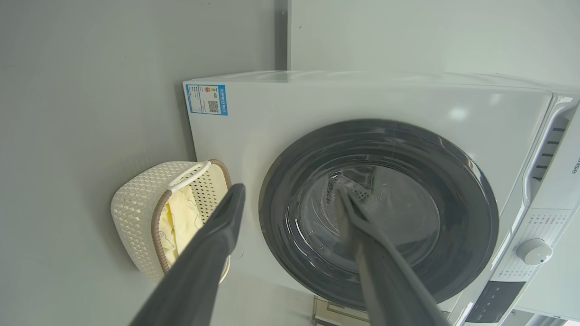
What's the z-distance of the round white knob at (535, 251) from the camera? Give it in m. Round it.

Roughly 0.42 meters.

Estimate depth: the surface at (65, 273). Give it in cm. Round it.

37 centimeters or so.

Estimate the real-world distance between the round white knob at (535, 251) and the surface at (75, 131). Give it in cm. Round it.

I get 83 centimeters.

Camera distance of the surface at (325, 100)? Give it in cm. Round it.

Estimated at 43 centimeters.

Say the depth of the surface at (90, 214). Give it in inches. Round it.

Roughly 16 inches from the viewpoint.

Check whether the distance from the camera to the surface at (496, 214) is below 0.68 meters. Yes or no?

yes

